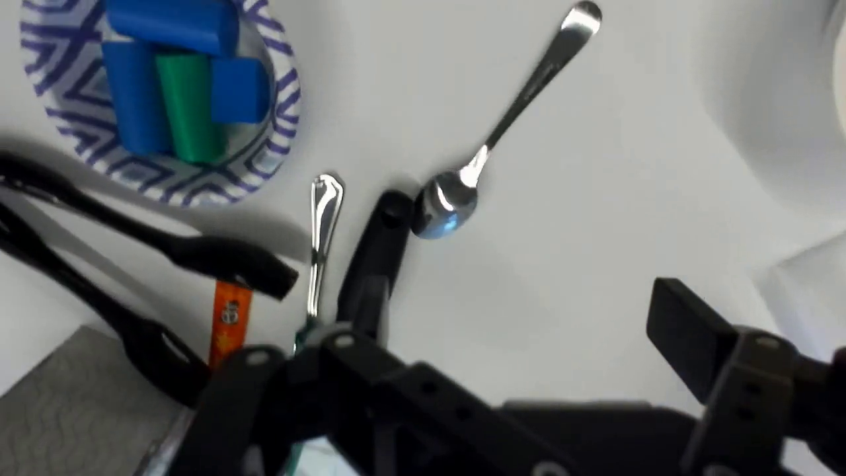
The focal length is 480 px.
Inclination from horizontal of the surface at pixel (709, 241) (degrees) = 0°
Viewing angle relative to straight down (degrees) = 28°
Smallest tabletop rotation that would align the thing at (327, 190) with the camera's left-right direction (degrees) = 77°
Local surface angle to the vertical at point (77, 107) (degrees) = 38°
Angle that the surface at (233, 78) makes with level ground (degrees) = 15°
